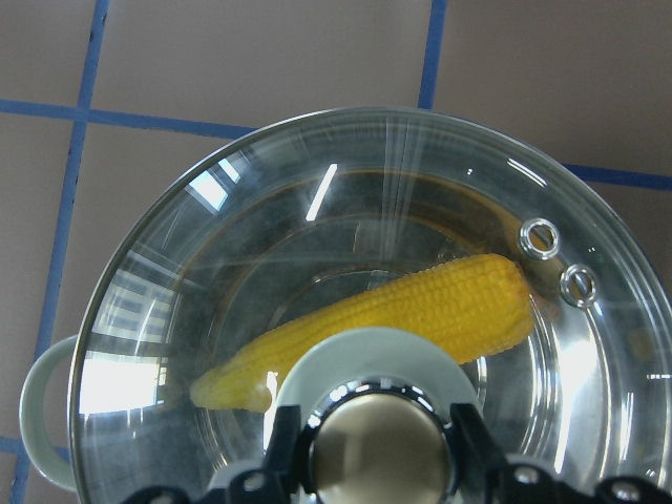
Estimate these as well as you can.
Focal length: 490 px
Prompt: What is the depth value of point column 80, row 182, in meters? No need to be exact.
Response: Roughly 0.35 m

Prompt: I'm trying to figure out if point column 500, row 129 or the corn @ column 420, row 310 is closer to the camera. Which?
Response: The corn @ column 420, row 310

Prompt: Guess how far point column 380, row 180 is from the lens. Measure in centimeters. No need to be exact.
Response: Roughly 23 cm

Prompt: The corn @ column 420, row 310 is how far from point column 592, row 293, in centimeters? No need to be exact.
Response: Roughly 8 cm

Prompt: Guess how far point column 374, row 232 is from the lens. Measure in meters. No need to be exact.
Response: Roughly 0.27 m

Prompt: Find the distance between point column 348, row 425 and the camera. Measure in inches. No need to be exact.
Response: Roughly 5 in

